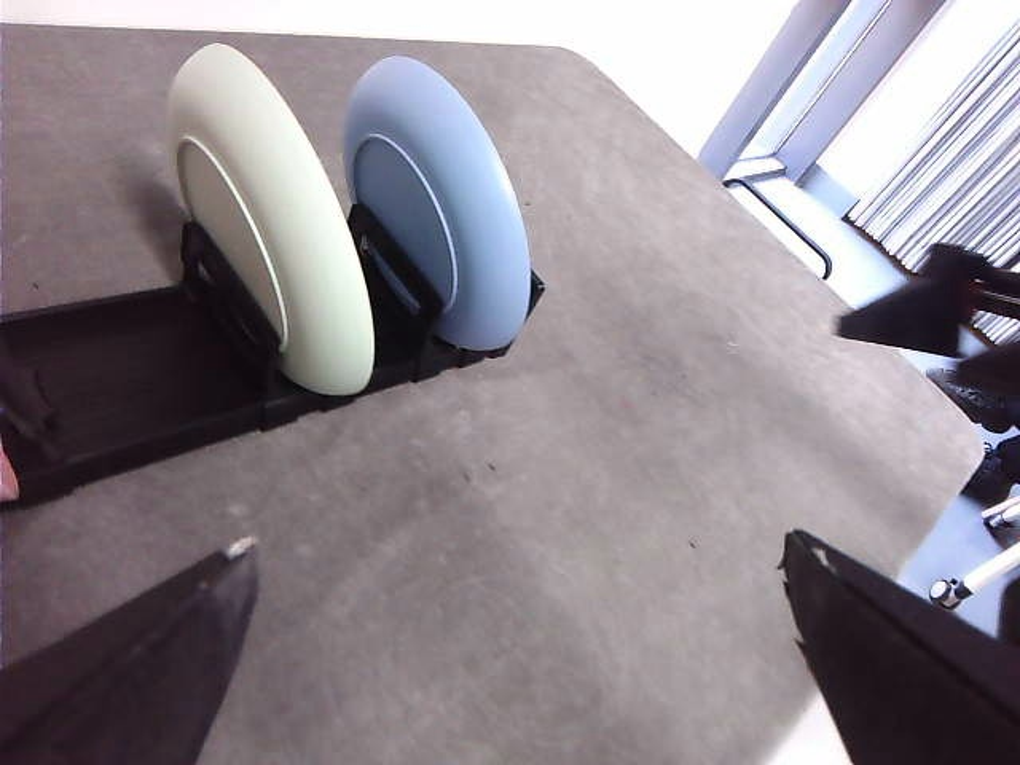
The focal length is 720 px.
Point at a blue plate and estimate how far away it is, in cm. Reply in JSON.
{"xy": [439, 198], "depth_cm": 41.2}
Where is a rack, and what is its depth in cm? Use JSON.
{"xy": [112, 375], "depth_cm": 42.8}
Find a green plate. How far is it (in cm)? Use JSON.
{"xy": [273, 215], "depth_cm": 33.2}
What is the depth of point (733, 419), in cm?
67.2
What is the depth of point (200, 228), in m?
0.430
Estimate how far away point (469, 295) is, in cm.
44.6
